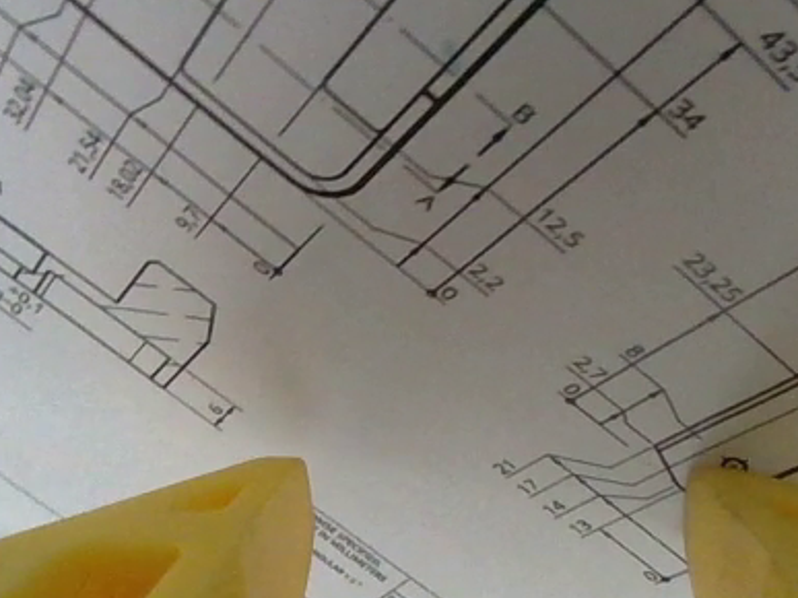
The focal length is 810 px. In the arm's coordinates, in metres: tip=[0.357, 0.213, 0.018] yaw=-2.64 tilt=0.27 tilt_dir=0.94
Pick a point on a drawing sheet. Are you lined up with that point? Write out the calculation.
Drawing sheet: pixel (504, 116)
Spot straight below the gripper: (516, 458)
Offset right in the image ≈ -0.002 m
Offset up in the image ≈ 0.047 m
Image right, in the arm's axes = (cos(yaw), sin(yaw)) = (cos(-2.64), sin(-2.64)) = (-0.877, -0.481)
Image up, in the arm's axes = (-sin(yaw), cos(yaw)) = (0.481, -0.877)
Move = offset right * image right + offset up * image up = -0.002 * (-0.877, -0.481) + 0.047 * (0.481, -0.877) = (0.024, -0.040) m
Goal = tip + move = (0.357, 0.213) + (0.024, -0.040) = (0.381, 0.173) m
Distance to move = sqrt(0.024^2 + (-0.040)^2) = 0.047 m
Lined up (within 0.02 m)? 0.047 >= 0.02, so no
